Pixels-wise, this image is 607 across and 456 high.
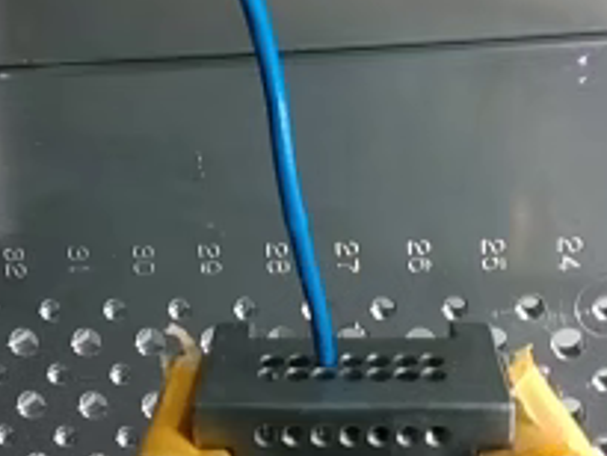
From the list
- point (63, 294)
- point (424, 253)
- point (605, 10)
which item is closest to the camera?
point (605, 10)

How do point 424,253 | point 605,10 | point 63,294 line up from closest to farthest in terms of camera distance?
point 605,10
point 424,253
point 63,294

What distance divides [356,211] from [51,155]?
0.294ft

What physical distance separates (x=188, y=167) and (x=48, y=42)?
52 mm

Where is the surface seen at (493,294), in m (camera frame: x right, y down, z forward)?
(0.052, 0.018, 0.241)

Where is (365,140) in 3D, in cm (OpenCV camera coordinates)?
(1.7, -2.4, 24.1)

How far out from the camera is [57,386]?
0.273 meters

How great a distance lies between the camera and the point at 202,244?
0.256m

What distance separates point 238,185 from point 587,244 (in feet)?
0.316

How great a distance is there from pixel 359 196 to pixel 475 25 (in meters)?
0.054

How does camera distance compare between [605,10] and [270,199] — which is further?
[270,199]

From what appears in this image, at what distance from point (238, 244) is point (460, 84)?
0.248 feet

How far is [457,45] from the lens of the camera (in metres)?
0.232

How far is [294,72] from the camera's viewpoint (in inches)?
9.50

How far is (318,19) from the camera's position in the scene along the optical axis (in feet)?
0.779

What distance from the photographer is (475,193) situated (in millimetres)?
237

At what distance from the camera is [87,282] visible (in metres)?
0.265

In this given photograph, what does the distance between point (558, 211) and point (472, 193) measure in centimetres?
2.3

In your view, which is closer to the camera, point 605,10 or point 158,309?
point 605,10

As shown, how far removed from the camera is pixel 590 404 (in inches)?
9.48

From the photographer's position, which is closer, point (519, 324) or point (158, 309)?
point (519, 324)

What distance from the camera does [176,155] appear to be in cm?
25.2

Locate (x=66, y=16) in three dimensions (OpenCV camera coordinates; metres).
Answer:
(-0.065, -0.058, 0.251)
